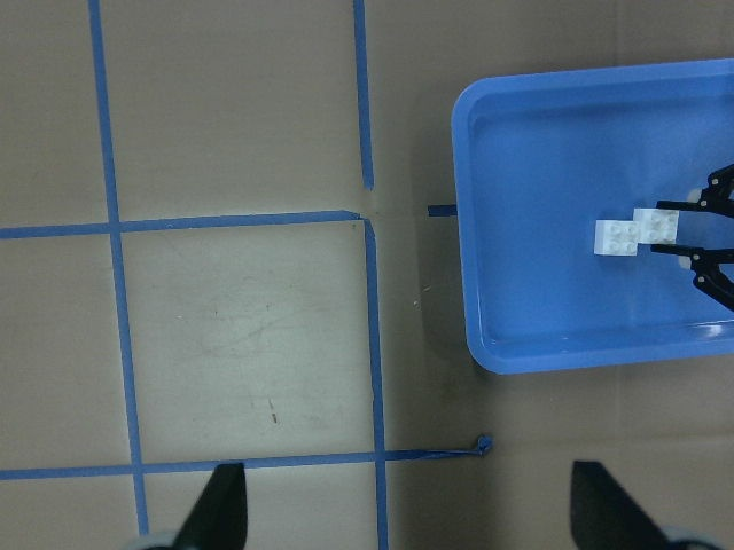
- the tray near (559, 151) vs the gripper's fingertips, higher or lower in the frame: higher
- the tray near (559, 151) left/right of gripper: right
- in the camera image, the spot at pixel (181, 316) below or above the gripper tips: above
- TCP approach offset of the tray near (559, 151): 14.0 inches
